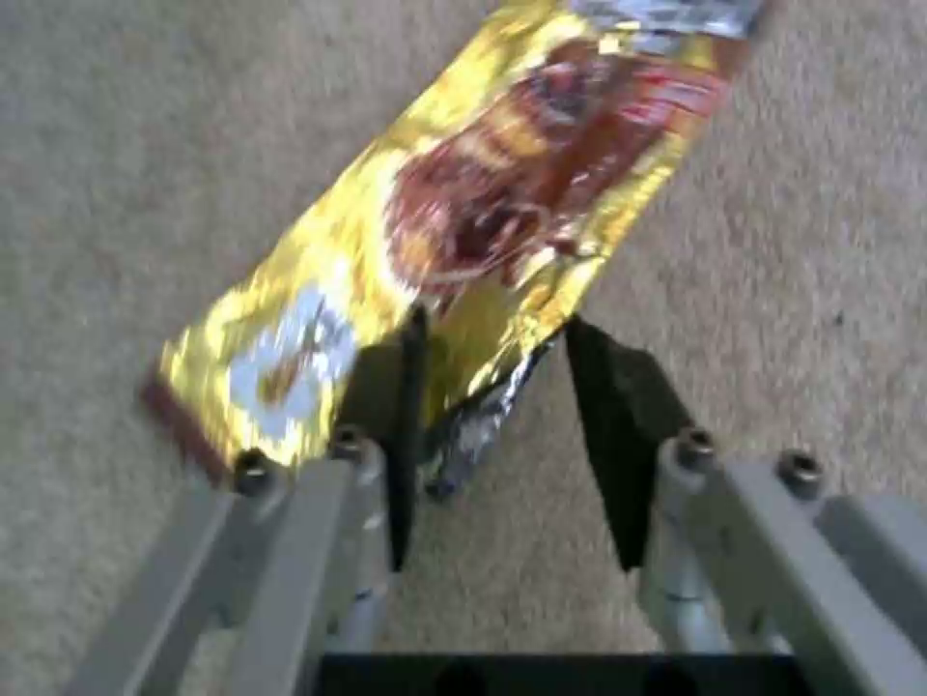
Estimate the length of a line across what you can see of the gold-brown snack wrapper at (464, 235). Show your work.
Actual size ~ 7.1 cm
Opposite edges: (371, 144), (558, 327)
Size in the image = sqrt((558 - 371)**2 + (327 - 144)**2) = 262 px
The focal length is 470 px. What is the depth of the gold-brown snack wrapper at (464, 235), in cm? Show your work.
Distance = focal length * actual size / size in the image = 470 * 7.1 / 262 = 12.7 cm
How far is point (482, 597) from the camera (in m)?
0.13
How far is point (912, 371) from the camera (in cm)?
17.7
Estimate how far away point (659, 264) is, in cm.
16.0
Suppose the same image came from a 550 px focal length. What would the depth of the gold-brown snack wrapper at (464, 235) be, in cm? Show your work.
Distance = focal length * actual size / size in the image = 550 * 7.1 / 262 = 14.9 cm
